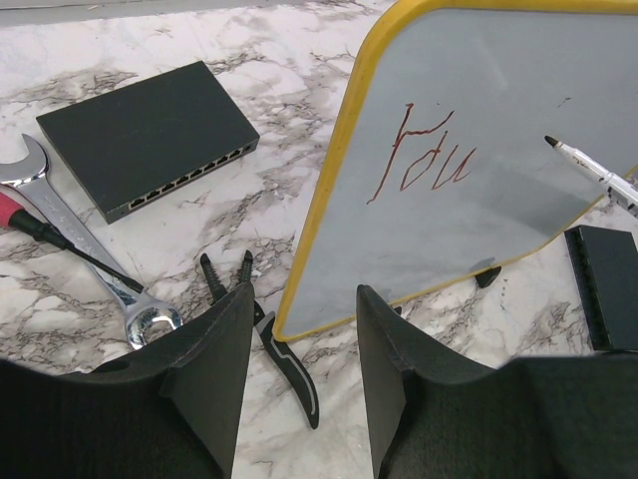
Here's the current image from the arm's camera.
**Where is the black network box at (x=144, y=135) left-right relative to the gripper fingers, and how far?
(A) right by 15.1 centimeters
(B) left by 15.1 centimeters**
(B) left by 15.1 centimeters

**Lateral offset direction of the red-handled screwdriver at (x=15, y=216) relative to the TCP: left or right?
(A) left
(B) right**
(A) left

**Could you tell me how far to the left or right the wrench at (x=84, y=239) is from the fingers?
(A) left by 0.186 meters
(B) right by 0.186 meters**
(A) left by 0.186 meters

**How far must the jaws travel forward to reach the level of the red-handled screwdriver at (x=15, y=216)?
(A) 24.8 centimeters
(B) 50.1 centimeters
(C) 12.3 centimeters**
(C) 12.3 centimeters

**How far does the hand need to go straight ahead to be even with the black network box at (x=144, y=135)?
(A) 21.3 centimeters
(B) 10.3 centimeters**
(A) 21.3 centimeters

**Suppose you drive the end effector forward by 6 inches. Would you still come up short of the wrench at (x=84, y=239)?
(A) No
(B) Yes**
(A) No

